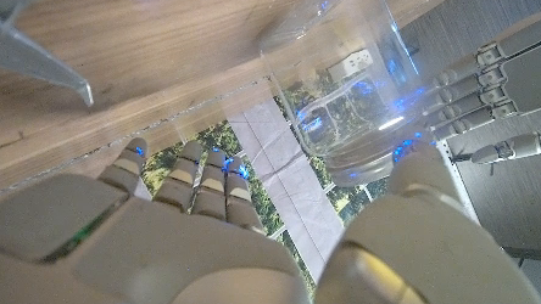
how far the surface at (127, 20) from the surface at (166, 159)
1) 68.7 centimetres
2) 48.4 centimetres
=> 2
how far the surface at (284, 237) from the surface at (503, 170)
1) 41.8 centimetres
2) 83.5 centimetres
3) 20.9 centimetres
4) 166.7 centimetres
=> 4
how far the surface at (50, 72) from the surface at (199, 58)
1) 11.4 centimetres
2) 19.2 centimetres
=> 1
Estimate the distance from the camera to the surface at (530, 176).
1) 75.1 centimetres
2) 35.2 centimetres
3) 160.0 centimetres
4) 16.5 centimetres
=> 3
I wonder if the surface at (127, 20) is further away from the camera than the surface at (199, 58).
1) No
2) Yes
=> 1
